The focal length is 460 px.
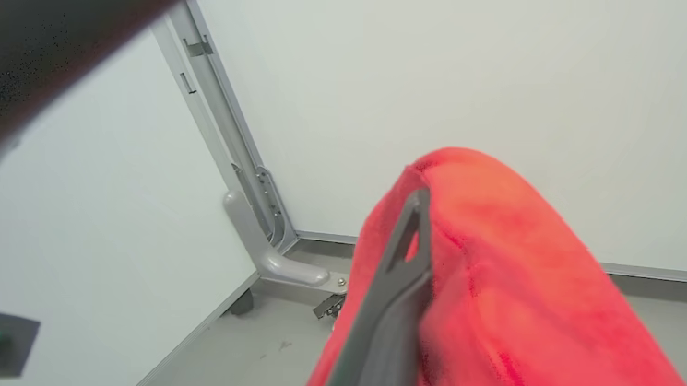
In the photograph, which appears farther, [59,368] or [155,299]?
[155,299]

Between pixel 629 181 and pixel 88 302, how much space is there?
0.758 meters

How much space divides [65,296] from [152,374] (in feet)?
0.625

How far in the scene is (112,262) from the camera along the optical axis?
2.311ft

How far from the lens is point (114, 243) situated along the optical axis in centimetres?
70.6

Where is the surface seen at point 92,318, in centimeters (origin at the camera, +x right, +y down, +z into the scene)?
(-34.0, 17.2, 69.1)

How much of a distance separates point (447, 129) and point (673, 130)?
305 millimetres

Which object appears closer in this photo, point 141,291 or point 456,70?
point 456,70

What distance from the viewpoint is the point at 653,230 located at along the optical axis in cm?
57.6

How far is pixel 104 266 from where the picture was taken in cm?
69.7

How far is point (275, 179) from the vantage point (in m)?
0.957

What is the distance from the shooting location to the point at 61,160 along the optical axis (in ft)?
2.106

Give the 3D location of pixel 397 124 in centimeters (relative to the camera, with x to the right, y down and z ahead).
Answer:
(8.8, -10.9, 72.0)

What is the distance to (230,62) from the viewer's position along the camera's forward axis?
842mm

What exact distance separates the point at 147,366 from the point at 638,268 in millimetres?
761

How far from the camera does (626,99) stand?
0.509 meters

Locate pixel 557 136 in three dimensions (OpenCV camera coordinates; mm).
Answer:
(294, -76, 583)

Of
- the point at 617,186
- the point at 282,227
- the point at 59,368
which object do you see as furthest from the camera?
the point at 282,227

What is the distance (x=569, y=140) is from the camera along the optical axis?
22.71 inches

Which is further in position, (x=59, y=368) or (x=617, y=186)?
(x=59, y=368)

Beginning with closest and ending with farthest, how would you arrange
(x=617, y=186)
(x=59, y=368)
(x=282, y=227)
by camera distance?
(x=617, y=186), (x=59, y=368), (x=282, y=227)

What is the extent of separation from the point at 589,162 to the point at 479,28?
0.786 ft

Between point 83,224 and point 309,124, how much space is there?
363mm
